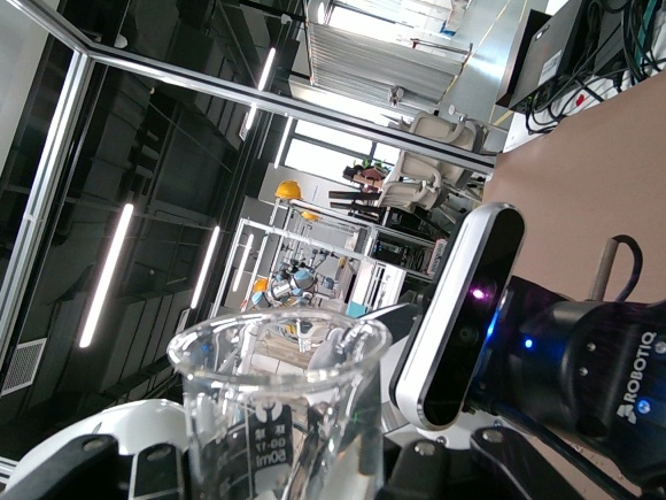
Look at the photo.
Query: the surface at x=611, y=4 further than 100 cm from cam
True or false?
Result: false
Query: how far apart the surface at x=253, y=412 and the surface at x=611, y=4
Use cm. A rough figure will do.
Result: Estimated: 93 cm.
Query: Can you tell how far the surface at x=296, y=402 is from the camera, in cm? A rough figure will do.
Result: Maybe 9 cm.
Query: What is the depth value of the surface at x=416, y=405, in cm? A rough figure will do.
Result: Estimated at 23 cm.
